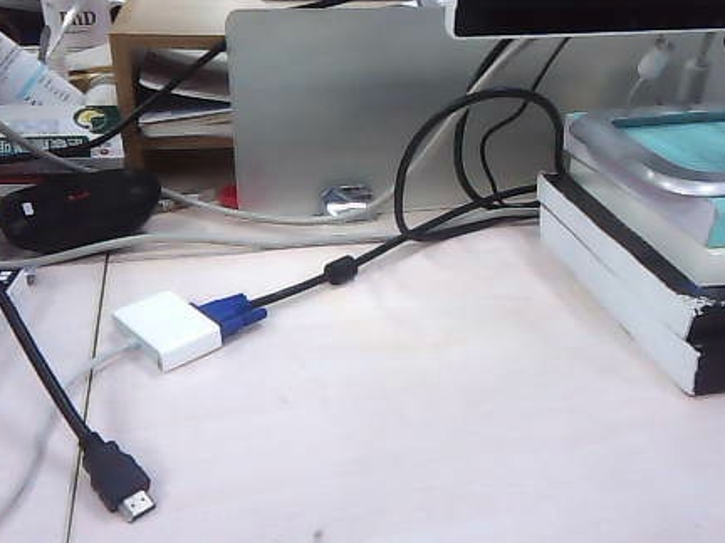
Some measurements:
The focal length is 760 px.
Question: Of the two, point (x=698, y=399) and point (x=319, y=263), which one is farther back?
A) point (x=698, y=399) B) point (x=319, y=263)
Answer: B) point (x=319, y=263)

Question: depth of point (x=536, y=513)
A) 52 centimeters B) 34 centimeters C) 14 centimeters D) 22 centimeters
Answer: B) 34 centimeters

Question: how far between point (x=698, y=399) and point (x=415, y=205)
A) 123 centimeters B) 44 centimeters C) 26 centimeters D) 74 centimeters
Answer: C) 26 centimeters

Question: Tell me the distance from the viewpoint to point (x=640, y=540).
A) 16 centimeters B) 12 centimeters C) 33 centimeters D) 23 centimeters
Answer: C) 33 centimeters

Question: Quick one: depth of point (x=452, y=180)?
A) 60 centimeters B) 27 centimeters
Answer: A) 60 centimeters

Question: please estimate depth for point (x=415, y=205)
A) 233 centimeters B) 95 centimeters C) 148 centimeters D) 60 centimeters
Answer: D) 60 centimeters

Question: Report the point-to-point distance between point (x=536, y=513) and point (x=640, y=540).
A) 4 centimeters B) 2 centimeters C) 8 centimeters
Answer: A) 4 centimeters

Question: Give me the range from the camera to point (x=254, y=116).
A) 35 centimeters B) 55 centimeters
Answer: B) 55 centimeters

